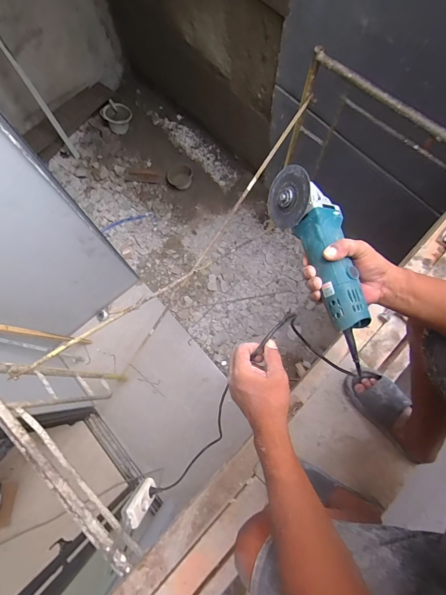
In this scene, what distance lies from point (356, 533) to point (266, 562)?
138mm

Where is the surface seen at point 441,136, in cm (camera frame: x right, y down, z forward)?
(90.2, -66.4, 127.0)

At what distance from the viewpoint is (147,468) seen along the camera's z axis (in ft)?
7.857

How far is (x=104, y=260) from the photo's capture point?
221.8cm

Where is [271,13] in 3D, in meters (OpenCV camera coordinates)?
(0.288, -1.702, 1.839)

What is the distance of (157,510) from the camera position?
7.204ft

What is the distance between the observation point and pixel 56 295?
209.6 cm

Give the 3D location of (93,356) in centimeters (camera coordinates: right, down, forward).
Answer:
(-111.0, 50.7, 262.8)

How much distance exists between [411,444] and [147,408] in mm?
2135

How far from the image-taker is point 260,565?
0.408m

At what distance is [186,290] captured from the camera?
2806 millimetres

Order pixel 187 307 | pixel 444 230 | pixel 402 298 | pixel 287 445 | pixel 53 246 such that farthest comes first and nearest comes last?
pixel 187 307
pixel 53 246
pixel 444 230
pixel 402 298
pixel 287 445

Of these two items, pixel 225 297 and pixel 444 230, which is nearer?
pixel 444 230

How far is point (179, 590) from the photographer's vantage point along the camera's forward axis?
0.767m

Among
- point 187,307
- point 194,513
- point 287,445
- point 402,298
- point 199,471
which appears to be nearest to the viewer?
point 287,445

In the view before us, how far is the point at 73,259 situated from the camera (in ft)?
6.591

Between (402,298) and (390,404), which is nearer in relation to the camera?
(402,298)

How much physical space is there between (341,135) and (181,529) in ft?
6.585

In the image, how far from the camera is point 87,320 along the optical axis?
2.518 meters

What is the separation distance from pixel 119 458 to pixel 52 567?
45.49 inches

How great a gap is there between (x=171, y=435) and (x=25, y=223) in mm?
1836

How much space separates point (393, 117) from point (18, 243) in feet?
6.562
